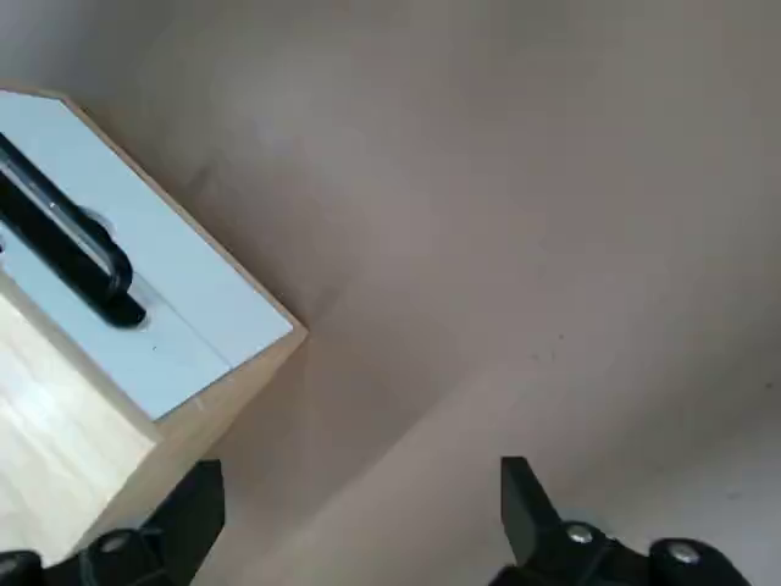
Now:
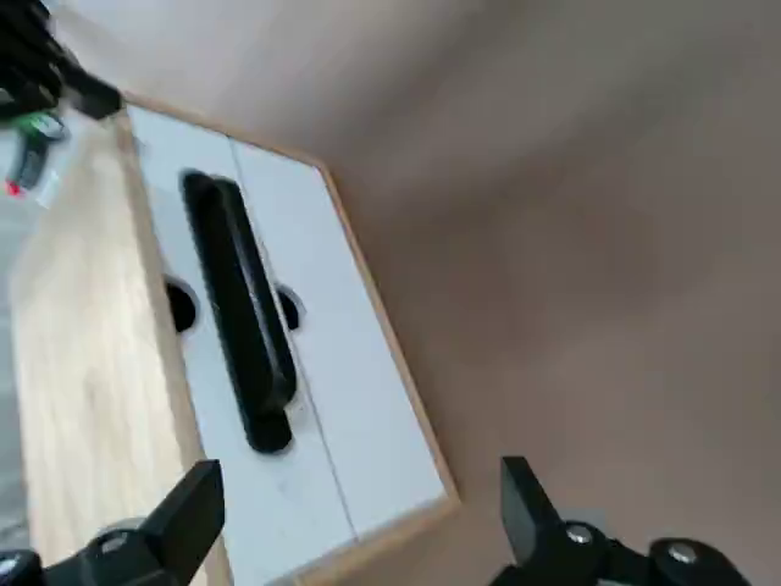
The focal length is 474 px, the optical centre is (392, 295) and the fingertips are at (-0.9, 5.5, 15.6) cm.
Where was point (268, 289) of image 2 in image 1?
[68, 201]
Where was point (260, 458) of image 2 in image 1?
[122, 331]
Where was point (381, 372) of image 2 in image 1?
[201, 255]
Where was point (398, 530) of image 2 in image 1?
[265, 357]
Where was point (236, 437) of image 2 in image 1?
[93, 322]
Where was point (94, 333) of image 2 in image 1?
out of view
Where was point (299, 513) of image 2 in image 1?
[176, 360]
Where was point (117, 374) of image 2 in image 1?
out of view
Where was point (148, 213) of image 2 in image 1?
out of view
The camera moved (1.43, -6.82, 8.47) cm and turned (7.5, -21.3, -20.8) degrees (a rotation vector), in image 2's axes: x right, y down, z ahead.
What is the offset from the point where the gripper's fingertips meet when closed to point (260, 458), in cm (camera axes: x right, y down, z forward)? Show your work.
Match in image 1: (122, 331)
Lens distortion: small
Corrected for the turn = (122, 331) rotated by (-7.5, 21.3, 20.8) degrees = (312, 327)
Disparity in y = 327 - 458 = -131 px
Pixels from centre = 327 - 295 = 32 px
Depth = (focal length * move down - pixels from centre * move ahead) / disparity = (474 * (-6.82) - 32 * 8.47) / (-131) = (-3232.68 - 271.04) / (-131) = -3503.72 / (-131) = 26.7 cm
Right of the camera = (x - centre x) * depth / focal length = (260 - 392) * 26.7 / 474 = -7.4 cm
Down from the camera = (y - centre y) * depth / focal length = (458 - 295) * 26.7 / 474 = 9.2 cm
From the fingertips = (right, down, depth) - fingertips = (-7.4, 9.2, 26.7) - (-0.9, 5.5, 15.6) = (-6.5, 3.7, 11.1) cm
Between the fingers? no
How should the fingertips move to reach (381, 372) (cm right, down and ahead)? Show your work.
Match in image 1: (201, 255)
Lens distortion: small
Corrected for the turn = (201, 255) rotated by (-7.5, 21.3, 20.8) degrees = (397, 287)
Disparity in y = 287 - 372 = -85 px
Pixels from centre = 287 - 295 = -8 px
Depth = (focal length * move down - pixels from centre * move ahead) / disparity = (474 * (-6.82) - (-8) * 8.47) / (-85) = (-3232.68 - (-67.76)) / (-85) = -3164.92 / (-85) = 37.2 cm
Right of the camera = (x - centre x) * depth / focal length = (381 - 392) * 37.2 / 474 = -0.9 cm
Down from the camera = (y - centre y) * depth / focal length = (372 - 295) * 37.2 / 474 = 6.0 cm
From the fingertips = (right, down, depth) - fingertips = (-0.9, 6.0, 37.2) - (-0.9, 5.5, 15.6) = (0.0, 0.5, 21.6) cm
Between the fingers? no
